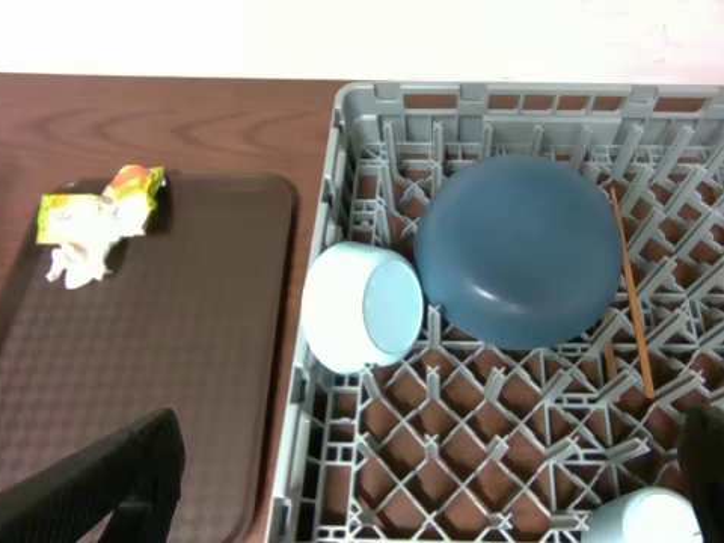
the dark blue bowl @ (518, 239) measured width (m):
0.184
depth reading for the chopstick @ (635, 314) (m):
0.484
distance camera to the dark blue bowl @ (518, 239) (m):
0.433
